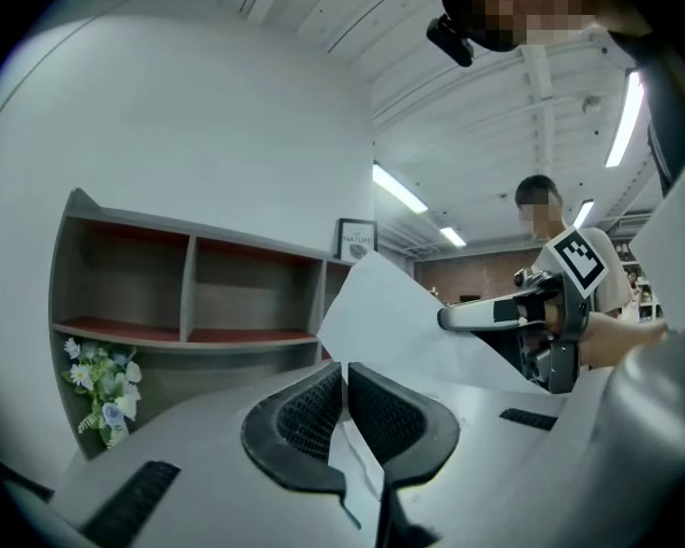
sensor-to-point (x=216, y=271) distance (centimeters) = 39.4
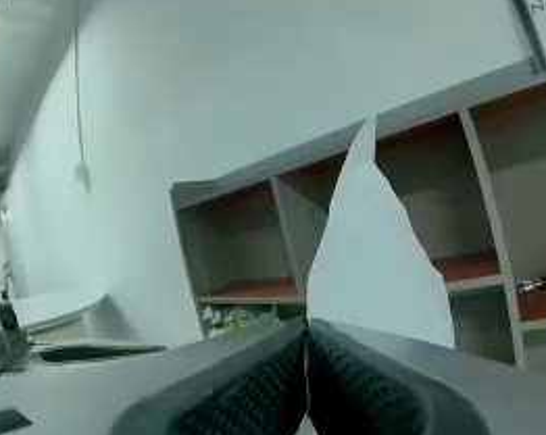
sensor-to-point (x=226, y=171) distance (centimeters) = 78.2
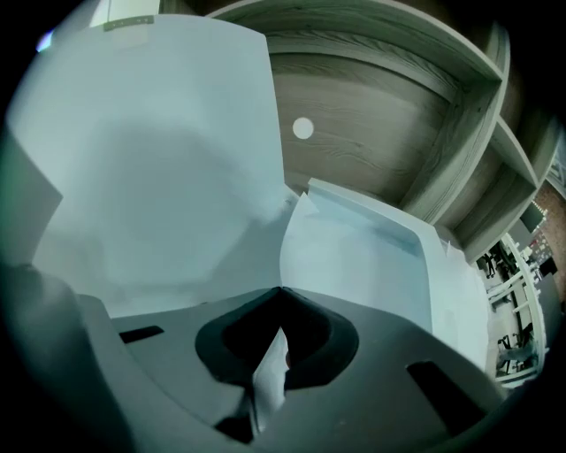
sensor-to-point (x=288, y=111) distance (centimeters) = 25.1
